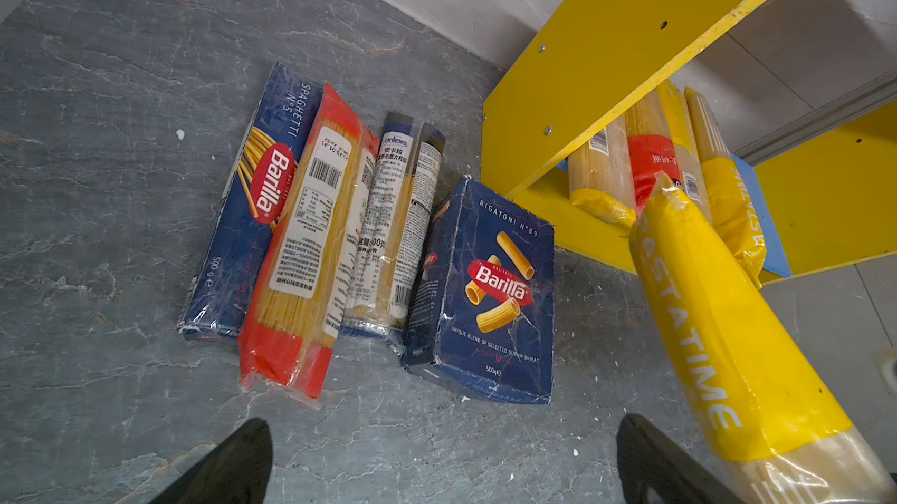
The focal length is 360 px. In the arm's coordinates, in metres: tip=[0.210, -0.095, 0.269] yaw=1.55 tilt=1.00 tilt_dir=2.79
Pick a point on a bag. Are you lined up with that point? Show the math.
Bag: pixel (708, 333)
Spot straight below the gripper: (302, 432)
Gap right in the image ≈ 0.188 m
Gap up in the image ≈ 0.049 m
Image right, in the arm's axes = (cos(yaw), sin(yaw)) = (cos(1.55), sin(1.55)) = (0.021, 1.000)
Image up, in the arm's axes = (-sin(yaw), cos(yaw)) = (-1.000, 0.021)
Move = gap right × image right + gap up × image up = 0.188 × (0.021, 1.000) + 0.049 × (-1.000, 0.021) = (-0.045, 0.189) m
Target = tip + move = (0.210, -0.095) + (-0.045, 0.189) = (0.165, 0.094) m
Length of the move = √((-0.045)² + 0.189²) = 0.194 m
Lined up (within 0.02 m)? 0.194 ≥ 0.02, so no
